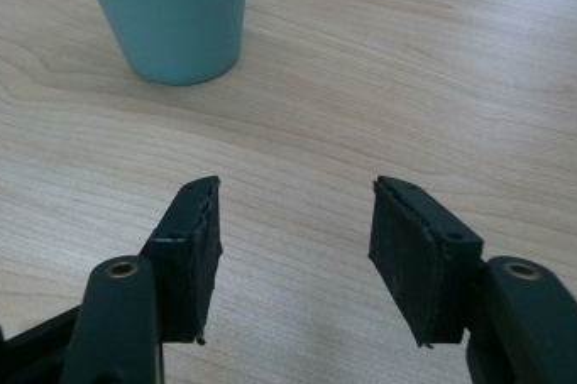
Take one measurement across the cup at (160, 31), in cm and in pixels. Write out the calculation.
True size: about 6.6 cm
Edge pixels: (112, 31), (241, 31)
Apparent size = 241 - 112 = 129 px
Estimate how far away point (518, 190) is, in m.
0.174
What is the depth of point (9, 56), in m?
0.214
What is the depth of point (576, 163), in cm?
18.4
